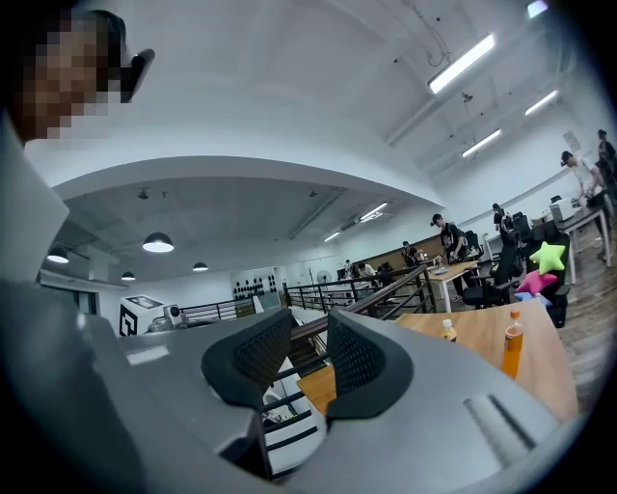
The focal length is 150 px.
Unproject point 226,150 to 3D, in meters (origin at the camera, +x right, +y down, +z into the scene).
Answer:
(-0.566, -0.622, 0.832)

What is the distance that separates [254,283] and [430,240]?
7.099 m

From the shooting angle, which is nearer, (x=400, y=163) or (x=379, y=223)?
(x=400, y=163)

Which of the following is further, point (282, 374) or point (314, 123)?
point (314, 123)

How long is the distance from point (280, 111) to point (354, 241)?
18.174 feet

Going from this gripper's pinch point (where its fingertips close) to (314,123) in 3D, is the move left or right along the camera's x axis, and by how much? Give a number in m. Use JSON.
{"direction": "right", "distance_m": 0.084}

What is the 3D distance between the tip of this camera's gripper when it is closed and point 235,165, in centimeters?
114.0

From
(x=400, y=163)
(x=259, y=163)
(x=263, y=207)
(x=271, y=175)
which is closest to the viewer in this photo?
(x=259, y=163)

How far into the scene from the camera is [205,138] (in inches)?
30.64

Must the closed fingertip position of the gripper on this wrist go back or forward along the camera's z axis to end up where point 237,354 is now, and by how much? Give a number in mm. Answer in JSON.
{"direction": "back", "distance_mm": 51}

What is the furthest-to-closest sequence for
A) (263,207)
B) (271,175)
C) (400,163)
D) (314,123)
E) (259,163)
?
1. (263,207)
2. (400,163)
3. (314,123)
4. (271,175)
5. (259,163)

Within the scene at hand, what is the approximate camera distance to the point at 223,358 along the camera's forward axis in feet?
0.160

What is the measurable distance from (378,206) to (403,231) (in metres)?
1.471

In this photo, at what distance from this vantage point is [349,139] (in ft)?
5.889

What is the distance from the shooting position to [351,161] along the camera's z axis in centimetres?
155.7

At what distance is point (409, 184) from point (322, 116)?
1.927 metres

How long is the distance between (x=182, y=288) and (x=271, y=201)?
14.915ft

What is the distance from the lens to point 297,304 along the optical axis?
5.437m

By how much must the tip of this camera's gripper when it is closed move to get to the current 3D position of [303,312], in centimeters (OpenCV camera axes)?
(-17.5, 235.4, 458.7)

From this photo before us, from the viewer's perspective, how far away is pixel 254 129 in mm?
1016

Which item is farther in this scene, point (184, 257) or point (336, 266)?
point (336, 266)

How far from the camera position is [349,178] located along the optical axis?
148.1 cm

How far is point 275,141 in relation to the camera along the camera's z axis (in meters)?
1.092

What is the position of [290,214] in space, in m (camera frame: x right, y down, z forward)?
(-0.584, -0.880, 4.703)

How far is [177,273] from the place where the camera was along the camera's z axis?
4.152m

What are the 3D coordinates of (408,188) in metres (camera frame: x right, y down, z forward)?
(1.749, -0.929, 2.192)

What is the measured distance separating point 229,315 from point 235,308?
13.49 inches
